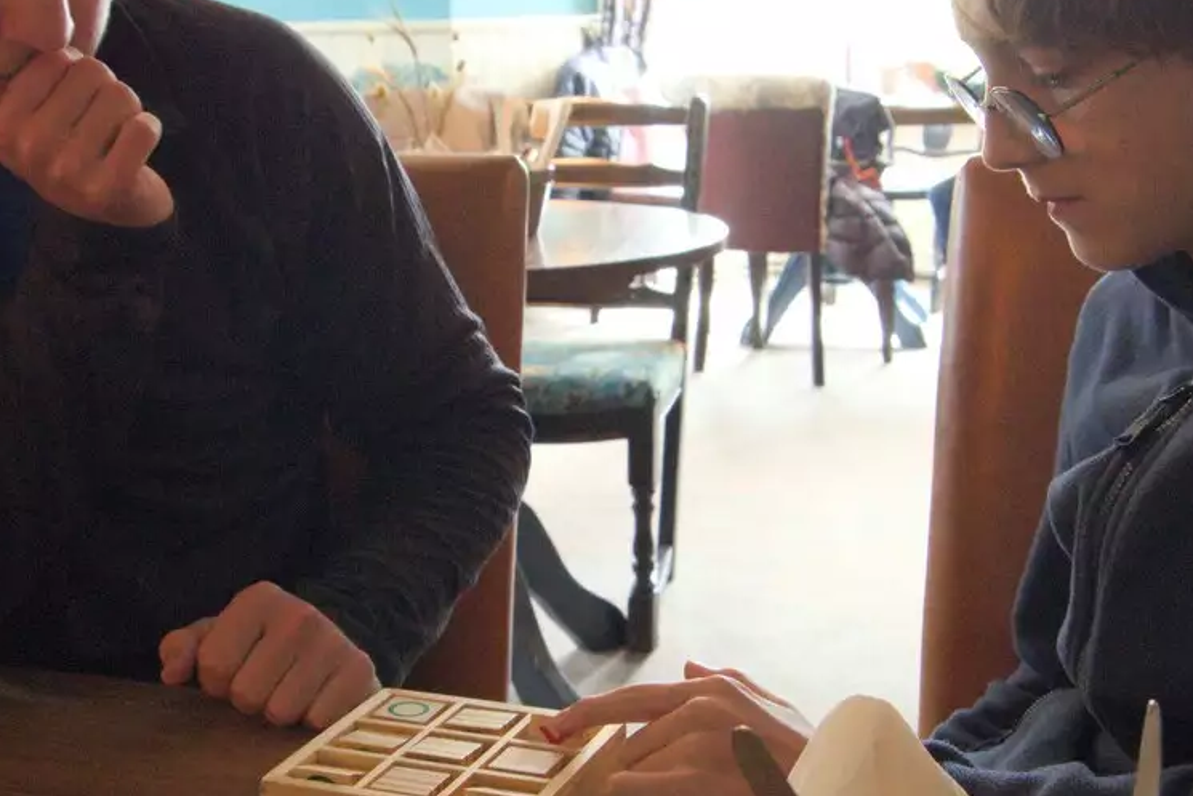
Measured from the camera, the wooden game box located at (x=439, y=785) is 1149 mm away.
